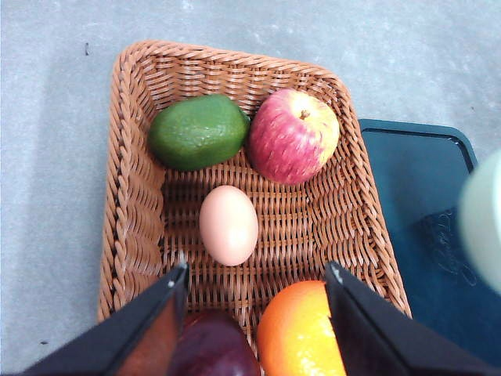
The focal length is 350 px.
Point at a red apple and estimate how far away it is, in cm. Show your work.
Location: (294, 128)
Endpoints: (271, 180), (313, 97)
Size in the image = √((313 - 271)² + (180 - 97)²) = 93 px
True size ≈ 7.6 cm
Depth = focal length · true size / size in the image = 350 · 7.6 / 93 = 28.6 cm
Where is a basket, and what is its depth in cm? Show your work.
Location: (317, 221)
Endpoints: (252, 337), (269, 57)
Size in the image = √((269 - 252)² + (337 - 57)²) = 281 px
True size ≈ 22.8 cm
Depth = focal length · true size / size in the image = 350 · 22.8 / 281 = 28.4 cm
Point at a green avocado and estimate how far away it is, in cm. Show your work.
Location: (197, 133)
Endpoints: (150, 146), (248, 118)
Size in the image = √((248 - 150)² + (146 - 118)²) = 102 px
True size ≈ 8.1 cm
Depth = focal length · true size / size in the image = 350 · 8.1 / 102 = 27.8 cm
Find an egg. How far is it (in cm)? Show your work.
Location: (228, 217)
Endpoints: (228, 186), (228, 265)
Size in the image = 265 - 186 = 79 px
True size ≈ 5.9 cm
Depth = focal length · true size / size in the image = 350 · 5.9 / 79 = 26.1 cm
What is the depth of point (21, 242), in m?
0.253
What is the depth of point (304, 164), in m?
0.275
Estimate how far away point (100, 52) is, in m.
0.340
